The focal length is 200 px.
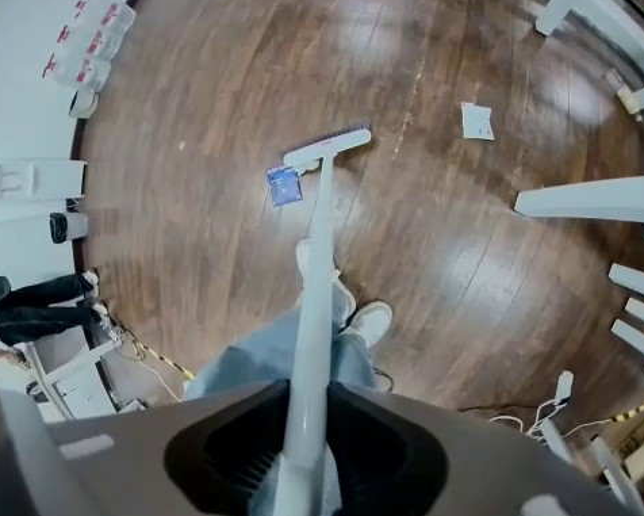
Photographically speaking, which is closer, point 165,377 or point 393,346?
point 393,346

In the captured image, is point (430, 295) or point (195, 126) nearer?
point (430, 295)

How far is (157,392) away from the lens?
1103 mm

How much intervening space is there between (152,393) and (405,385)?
1.893 metres

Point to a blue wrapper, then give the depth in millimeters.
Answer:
[282,186], 614 millimeters

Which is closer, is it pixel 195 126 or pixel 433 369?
pixel 433 369

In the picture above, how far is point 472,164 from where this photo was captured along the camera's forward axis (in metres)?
0.469

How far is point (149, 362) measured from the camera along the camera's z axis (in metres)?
1.047

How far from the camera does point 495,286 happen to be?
49.4 cm

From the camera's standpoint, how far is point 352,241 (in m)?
0.589

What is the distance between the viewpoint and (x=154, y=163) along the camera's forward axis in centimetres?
74.9

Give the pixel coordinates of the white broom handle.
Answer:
(314,281)

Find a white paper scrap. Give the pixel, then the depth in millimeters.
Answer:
[476,122], 441 millimeters

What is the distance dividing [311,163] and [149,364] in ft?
5.391

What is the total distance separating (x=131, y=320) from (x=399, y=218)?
165.2 cm

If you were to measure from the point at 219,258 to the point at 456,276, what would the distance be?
795 millimetres

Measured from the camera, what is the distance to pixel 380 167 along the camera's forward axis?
1.761 ft

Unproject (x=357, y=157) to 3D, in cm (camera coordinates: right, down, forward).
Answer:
(10.0, -28.0, 54.8)

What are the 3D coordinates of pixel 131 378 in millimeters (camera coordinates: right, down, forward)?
(-1735, 1052, 1228)

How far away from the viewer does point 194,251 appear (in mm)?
753
